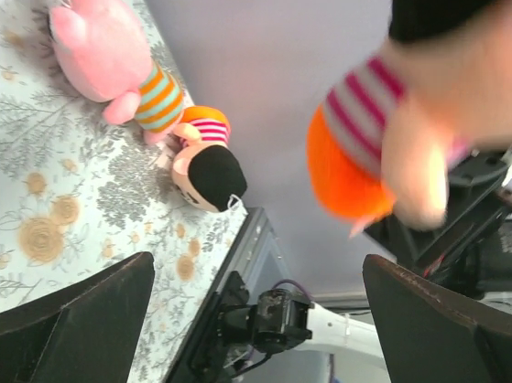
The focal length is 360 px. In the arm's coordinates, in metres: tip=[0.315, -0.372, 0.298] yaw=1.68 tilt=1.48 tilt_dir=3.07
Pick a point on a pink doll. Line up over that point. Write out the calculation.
Pink doll: pixel (102, 50)
Where the gripper would land: left of the image
Gap right in the image ~ 0.013 m
Gap up in the image ~ 0.263 m
Image right, in the arm's axes = (cos(yaw), sin(yaw)) = (cos(1.68), sin(1.68)) = (-0.109, 0.994)
Image up, in the arm's axes = (-sin(yaw), cos(yaw)) = (-0.994, -0.109)
Move = gap right * image right + gap up * image up = 0.013 * (-0.109, 0.994) + 0.263 * (-0.994, -0.109) = (-0.263, -0.016) m
New position = tip + move = (0.315, -0.372) + (-0.263, -0.016) = (0.052, -0.388) m
Length of the move = sqrt((-0.263)**2 + (-0.016)**2) = 0.263 m
Lined up to begin with (within 0.02 m)? 0.263 >= 0.02, so no
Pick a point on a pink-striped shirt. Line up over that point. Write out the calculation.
Pink-striped shirt: pixel (214, 130)
Where the gripper would land: left of the image
Gap right in the image ~ 0.213 m
Gap up in the image ~ 0.319 m
Image right, in the arm's axes = (cos(yaw), sin(yaw)) = (cos(1.68), sin(1.68)) = (-0.109, 0.994)
Image up, in the arm's axes = (-sin(yaw), cos(yaw)) = (-0.994, -0.109)
Move = gap right * image right + gap up * image up = 0.213 * (-0.109, 0.994) + 0.319 * (-0.994, -0.109) = (-0.340, 0.177) m
New position = tip + move = (0.315, -0.372) + (-0.340, 0.177) = (-0.025, -0.195) m
Length of the move = sqrt((-0.340)**2 + 0.177**2) = 0.383 m
Lined up to begin with (within 0.02 m)? 0.383 >= 0.02, so no
